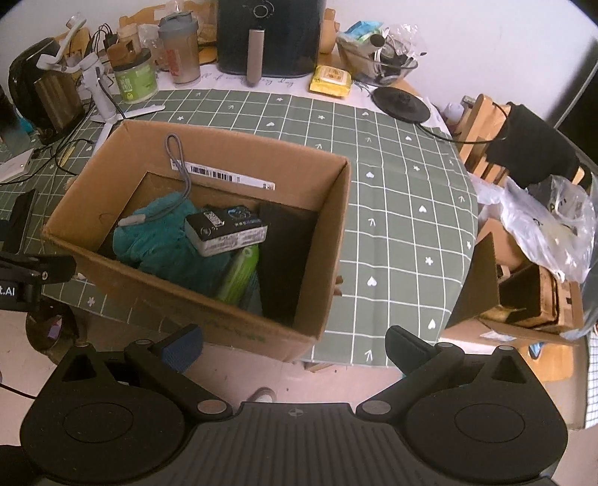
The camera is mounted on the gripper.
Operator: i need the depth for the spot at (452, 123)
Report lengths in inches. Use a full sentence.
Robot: In camera coordinates, the spot at (452, 123) has a depth of 30.7 in.
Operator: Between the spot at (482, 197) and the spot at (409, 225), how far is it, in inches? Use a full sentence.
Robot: The vector from the spot at (409, 225) to the spot at (482, 197) has a length of 10.9 in.
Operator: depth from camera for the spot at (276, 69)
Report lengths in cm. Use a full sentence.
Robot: Looking through the camera, the spot at (276, 69) is about 55.7 cm away.
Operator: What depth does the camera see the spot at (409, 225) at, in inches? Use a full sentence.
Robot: The camera is separated from the spot at (409, 225) by 16.6 in.
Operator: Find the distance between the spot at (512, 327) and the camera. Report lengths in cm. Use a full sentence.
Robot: The camera is separated from the spot at (512, 327) by 47.8 cm.
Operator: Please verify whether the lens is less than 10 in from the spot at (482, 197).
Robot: no
